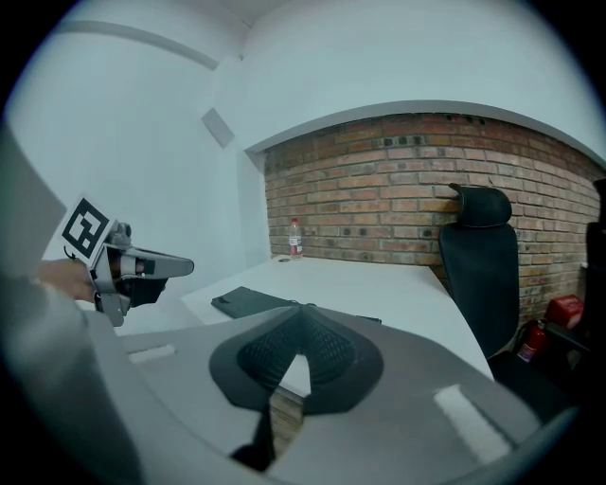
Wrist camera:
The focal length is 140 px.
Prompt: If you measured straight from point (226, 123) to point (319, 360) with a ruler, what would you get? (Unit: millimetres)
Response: Around 1013mm.

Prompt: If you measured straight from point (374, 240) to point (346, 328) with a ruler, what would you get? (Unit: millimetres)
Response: Around 628mm.

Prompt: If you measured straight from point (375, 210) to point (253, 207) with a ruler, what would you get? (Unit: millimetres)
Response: Around 668mm.

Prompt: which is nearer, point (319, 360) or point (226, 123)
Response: The nearer one is point (319, 360).

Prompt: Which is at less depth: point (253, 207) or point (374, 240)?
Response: Point (374, 240) is closest.

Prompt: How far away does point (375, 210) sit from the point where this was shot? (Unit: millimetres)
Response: About 598mm from the camera.

